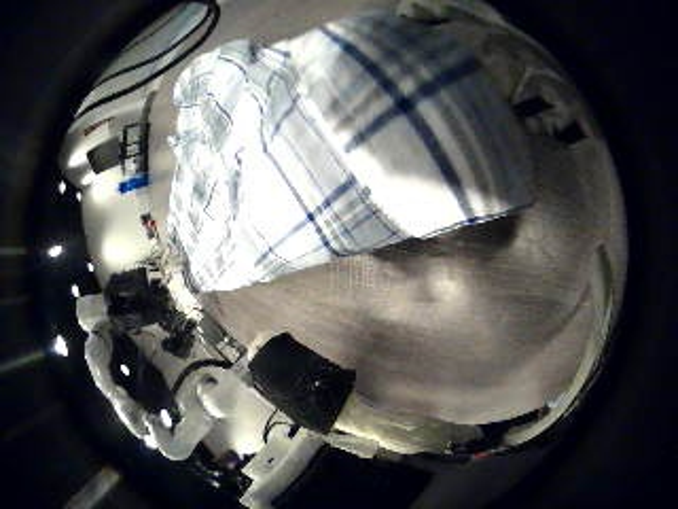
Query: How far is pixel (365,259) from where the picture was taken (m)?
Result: ~0.101 m
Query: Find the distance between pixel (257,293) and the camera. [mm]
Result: ~191 mm
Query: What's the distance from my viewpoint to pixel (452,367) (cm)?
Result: ~10.0 cm
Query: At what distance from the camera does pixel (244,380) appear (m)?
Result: ~0.371 m
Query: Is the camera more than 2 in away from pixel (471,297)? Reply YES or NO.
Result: YES
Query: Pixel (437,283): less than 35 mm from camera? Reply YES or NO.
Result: NO
